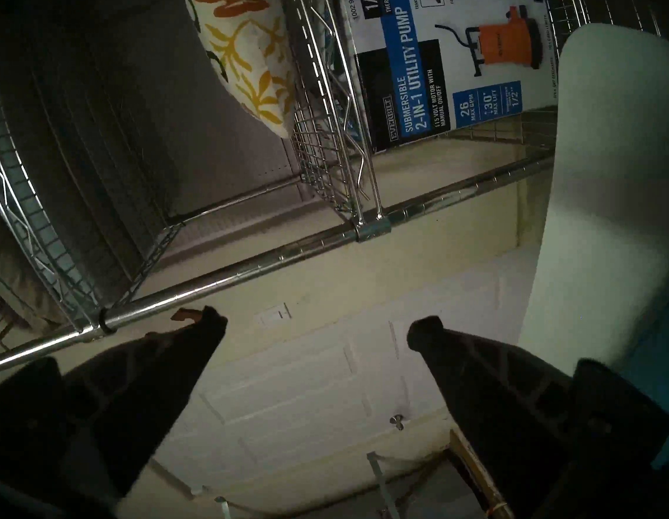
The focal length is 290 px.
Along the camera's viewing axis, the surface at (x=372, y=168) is 299 millimetres out.
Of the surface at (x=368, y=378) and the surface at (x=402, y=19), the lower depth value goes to the surface at (x=402, y=19).
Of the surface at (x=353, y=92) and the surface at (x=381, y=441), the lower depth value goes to the surface at (x=353, y=92).
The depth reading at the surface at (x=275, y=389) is 1120 millimetres.
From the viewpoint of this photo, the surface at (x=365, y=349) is 1148 millimetres away.
